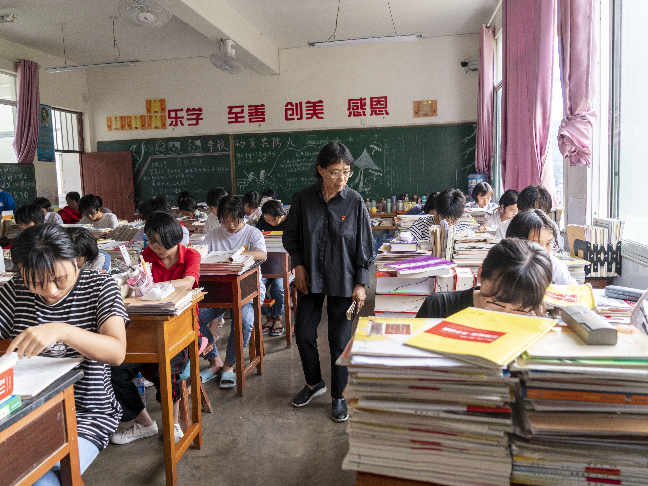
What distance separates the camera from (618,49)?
285 centimetres

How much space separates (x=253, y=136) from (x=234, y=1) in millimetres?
2535

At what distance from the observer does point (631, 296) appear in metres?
1.85

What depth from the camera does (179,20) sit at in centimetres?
599

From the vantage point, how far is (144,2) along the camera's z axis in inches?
137

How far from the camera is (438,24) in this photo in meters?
6.73

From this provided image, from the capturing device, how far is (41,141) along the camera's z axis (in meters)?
7.28

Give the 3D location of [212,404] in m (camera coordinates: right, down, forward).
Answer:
(-0.62, 0.89, 2.54)

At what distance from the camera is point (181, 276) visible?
2.34m

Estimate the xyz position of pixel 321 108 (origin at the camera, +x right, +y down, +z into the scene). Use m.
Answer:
(-0.04, -2.21, 7.59)

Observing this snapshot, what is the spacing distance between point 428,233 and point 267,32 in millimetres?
4970

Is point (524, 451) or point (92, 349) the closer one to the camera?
point (524, 451)

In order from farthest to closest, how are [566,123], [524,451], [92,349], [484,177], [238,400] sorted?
[484,177] → [566,123] → [238,400] → [92,349] → [524,451]

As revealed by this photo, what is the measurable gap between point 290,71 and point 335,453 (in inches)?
266

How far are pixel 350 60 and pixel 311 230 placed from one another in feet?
19.4

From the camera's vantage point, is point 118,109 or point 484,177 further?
point 118,109

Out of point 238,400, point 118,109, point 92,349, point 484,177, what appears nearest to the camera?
point 92,349

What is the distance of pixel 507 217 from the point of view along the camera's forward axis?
3724 millimetres

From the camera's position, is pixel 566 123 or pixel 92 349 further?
pixel 566 123

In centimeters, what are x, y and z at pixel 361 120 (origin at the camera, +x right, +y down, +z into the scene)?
(60, -199, 751)

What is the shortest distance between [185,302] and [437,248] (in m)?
1.42

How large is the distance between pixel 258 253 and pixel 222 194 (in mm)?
1808

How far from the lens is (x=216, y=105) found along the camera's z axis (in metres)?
7.87
